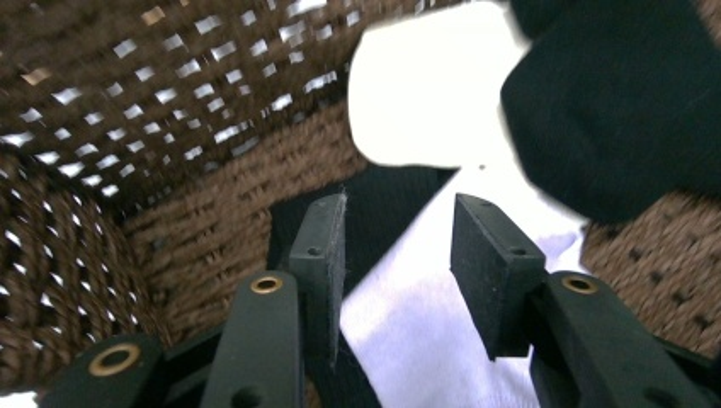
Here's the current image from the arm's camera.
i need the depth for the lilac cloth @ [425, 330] 5 inches
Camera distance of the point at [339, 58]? 7 inches
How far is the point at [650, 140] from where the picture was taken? 5 inches
